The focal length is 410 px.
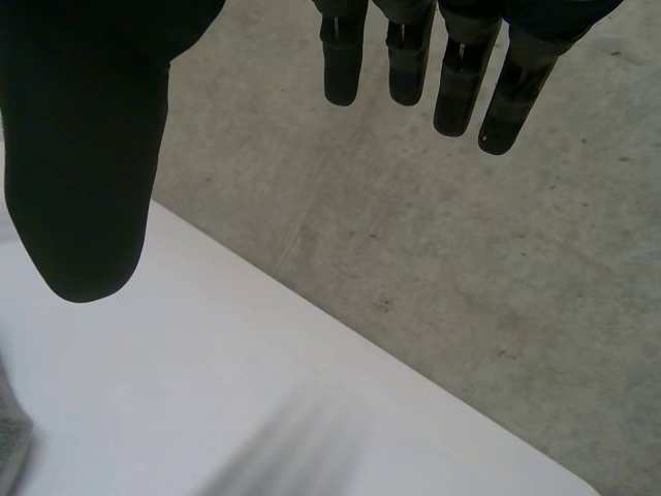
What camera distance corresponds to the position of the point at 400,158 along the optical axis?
2.224 feet

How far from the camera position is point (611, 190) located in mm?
582

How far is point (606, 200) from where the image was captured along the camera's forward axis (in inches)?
23.06

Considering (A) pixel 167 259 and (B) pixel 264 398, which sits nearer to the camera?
(B) pixel 264 398

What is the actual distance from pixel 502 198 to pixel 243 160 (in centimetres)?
46.6

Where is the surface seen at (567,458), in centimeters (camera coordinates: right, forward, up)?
(38.1, 63.8, -33.9)

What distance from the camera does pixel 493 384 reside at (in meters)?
0.666

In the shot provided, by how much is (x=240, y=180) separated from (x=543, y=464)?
702 mm

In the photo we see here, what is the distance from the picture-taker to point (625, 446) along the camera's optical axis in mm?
609

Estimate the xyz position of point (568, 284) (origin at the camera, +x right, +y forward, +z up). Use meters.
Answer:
(0.366, 0.613, -0.061)

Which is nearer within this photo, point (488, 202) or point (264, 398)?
point (264, 398)

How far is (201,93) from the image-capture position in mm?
793

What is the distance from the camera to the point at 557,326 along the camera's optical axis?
62.4cm

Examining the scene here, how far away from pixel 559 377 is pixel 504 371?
79 millimetres

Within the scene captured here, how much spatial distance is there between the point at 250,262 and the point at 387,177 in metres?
0.312

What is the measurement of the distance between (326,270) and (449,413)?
0.310m

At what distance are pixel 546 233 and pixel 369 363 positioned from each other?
1.118ft

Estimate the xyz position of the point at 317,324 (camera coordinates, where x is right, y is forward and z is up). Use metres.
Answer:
(-0.015, 0.683, -0.134)

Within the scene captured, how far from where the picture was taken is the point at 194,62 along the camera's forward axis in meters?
0.791

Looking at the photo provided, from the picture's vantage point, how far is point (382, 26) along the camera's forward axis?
667 millimetres

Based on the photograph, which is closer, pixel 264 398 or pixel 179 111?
pixel 264 398
